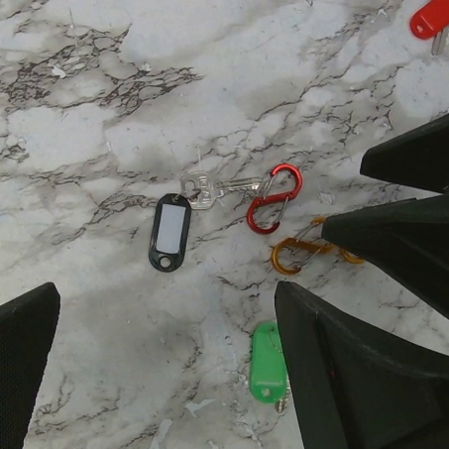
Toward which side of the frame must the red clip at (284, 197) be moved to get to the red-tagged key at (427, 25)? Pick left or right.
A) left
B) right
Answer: B)
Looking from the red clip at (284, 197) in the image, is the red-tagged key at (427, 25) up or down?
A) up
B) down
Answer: A)
